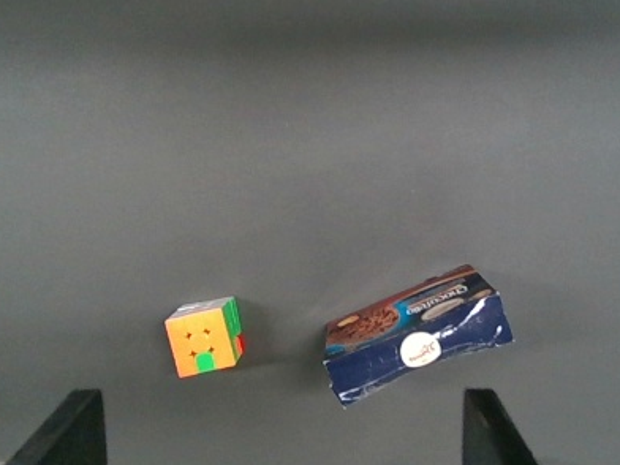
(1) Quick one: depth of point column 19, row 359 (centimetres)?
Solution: roughly 66.4cm
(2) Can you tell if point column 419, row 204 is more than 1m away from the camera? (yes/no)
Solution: no
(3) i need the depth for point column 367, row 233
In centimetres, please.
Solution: roughly 63.2cm
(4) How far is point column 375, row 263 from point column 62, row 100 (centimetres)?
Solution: roughly 35.3cm
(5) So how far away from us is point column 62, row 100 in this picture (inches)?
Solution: roughly 24.6in
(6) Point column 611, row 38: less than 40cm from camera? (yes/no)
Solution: no
